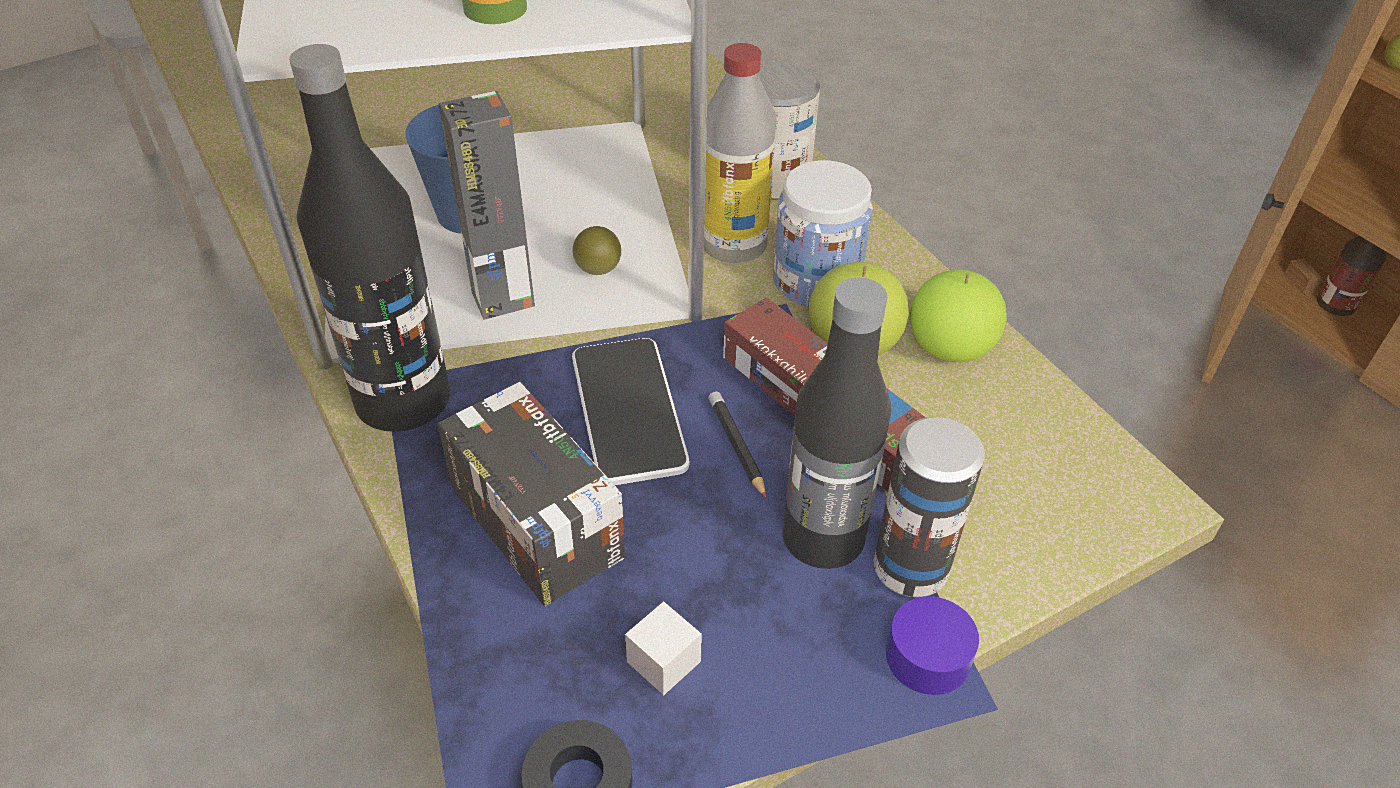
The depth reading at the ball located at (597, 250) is 0.974 metres.
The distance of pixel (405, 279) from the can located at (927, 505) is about 0.386 metres.
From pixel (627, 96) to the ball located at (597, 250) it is 0.310 metres.
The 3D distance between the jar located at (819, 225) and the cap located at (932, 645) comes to 0.360 metres.
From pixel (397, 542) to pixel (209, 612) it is 1.004 metres.
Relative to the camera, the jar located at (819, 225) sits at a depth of 0.922 metres.
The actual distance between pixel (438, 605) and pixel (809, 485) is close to 0.266 metres.
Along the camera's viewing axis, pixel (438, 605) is 0.775 metres out.
